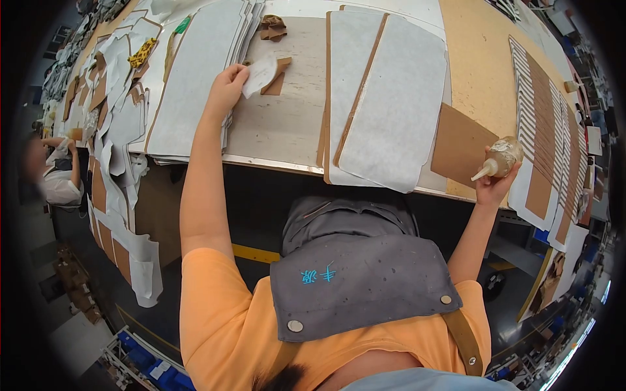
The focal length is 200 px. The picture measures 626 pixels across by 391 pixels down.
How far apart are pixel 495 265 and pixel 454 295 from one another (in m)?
1.28

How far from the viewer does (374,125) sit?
0.36 metres

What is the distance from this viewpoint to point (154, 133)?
13.15 inches

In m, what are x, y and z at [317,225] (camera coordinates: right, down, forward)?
(-0.002, 0.072, 0.391)

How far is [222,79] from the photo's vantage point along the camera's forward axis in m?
0.27

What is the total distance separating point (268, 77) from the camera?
0.888ft

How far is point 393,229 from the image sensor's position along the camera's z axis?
389 mm

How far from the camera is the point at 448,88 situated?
0.35 metres

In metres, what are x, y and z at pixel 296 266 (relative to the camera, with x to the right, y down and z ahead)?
(-0.025, 0.090, 0.219)

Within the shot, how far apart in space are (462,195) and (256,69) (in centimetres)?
49.5

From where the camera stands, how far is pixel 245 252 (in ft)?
5.18

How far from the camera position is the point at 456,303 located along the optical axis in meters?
0.17

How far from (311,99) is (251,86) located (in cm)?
12.7

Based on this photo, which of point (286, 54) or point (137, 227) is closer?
point (286, 54)

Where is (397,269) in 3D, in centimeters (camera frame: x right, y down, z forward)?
(10.1, 10.2, 22.8)

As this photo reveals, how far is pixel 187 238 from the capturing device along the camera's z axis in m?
0.25

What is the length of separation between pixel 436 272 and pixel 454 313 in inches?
2.60

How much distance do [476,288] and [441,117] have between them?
34.8 cm

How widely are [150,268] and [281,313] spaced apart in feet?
2.33
